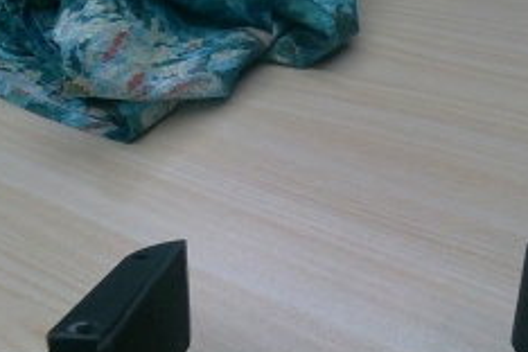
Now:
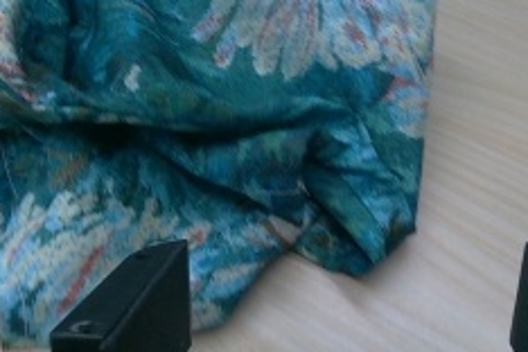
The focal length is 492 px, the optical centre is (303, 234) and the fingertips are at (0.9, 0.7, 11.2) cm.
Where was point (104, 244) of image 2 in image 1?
[127, 32]
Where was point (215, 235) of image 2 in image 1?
[207, 42]
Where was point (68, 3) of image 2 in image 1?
out of view
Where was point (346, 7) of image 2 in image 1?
out of view
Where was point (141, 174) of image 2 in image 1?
[144, 3]
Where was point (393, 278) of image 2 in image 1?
[350, 65]
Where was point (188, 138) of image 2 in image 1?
out of view
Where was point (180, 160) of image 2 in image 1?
out of view
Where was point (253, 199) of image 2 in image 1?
[231, 6]
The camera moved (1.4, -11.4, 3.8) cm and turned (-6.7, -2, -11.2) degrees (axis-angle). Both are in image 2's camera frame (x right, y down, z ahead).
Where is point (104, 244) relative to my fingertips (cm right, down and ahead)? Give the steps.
Same point in image 1: (127, 32)
Lens distortion: small
Without the rotation = (127, 32) rotated by (6.7, 2, 11.2) degrees = (186, -67)
Parallax in y = -67 - 244 = -311 px
Pixels from centre = -67 - 234 = -301 px
Depth = (focal length * move down - pixels from centre * move ahead) / parallax = (492 * (-11.4) - (-301) * 3.8) / (-311) = (-5608.8 - (-1143.8)) / (-311) = -4465 / (-311) = 14.4 cm
Right of the camera = (x - centre x) * depth / focal length = (104 - 303) * 14.4 / 492 = -5.8 cm
Down from the camera = (y - centre y) * depth / focal length = (244 - 234) * 14.4 / 492 = 0.3 cm
Offset = (right, down, depth) - fingertips = (-5.8, 0.3, 14.4) - (0.9, 0.7, 11.2) = (-6.7, -0.4, 3.2) cm
Is that point where the fingertips would close? no
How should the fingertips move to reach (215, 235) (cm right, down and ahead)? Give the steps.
Same point in image 1: (207, 42)
Lens distortion: small
Without the rotation = (207, 42) rotated by (6.7, 2, 11.2) degrees = (267, -41)
Parallax in y = -41 - 235 = -276 px
Pixels from centre = -41 - 234 = -275 px
Depth = (focal length * move down - pixels from centre * move ahead) / parallax = (492 * (-11.4) - (-275) * 3.8) / (-276) = (-5608.8 - (-1045)) / (-276) = -4563.8 / (-276) = 16.5 cm
Right of the camera = (x - centre x) * depth / focal length = (215 - 303) * 16.5 / 492 = -3.0 cm
Down from the camera = (y - centre y) * depth / focal length = (235 - 234) * 16.5 / 492 = 0.0 cm
Offset = (right, down, depth) - fingertips = (-3.0, 0.0, 16.5) - (0.9, 0.7, 11.2) = (-3.9, -0.7, 5.3) cm
Is that point where the fingertips would close? no
